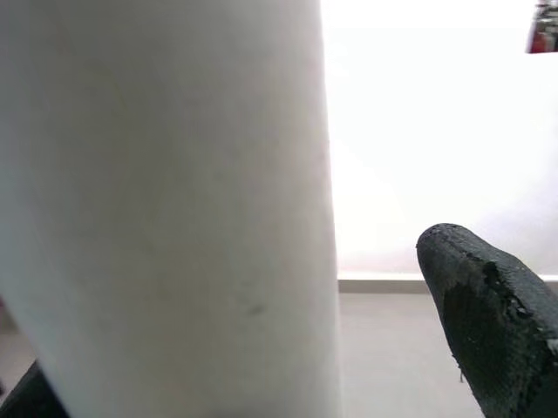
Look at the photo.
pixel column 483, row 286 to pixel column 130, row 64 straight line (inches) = 2.8
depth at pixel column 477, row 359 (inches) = 2.8
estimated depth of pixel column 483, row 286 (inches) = 2.7
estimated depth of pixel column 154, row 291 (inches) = 1.8
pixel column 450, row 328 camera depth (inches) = 3.2
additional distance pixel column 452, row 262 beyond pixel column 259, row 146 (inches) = 1.4
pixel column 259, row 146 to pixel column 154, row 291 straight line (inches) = 0.9
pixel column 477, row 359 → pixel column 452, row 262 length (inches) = 0.8
